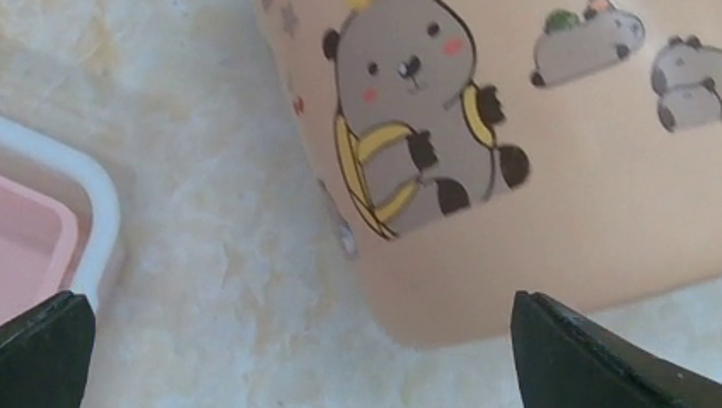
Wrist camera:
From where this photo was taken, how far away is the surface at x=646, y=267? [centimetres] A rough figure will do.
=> It's about 22 centimetres away.
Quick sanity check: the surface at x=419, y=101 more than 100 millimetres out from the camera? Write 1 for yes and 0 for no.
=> 1
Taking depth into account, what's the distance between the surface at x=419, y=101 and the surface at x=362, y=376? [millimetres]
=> Close to 233 millimetres.
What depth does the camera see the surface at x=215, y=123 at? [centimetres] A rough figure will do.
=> I'd estimate 47 centimetres.
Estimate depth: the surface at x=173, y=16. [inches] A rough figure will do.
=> It's about 19 inches away.
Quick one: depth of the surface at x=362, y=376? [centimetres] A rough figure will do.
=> The surface at x=362, y=376 sits about 43 centimetres away.
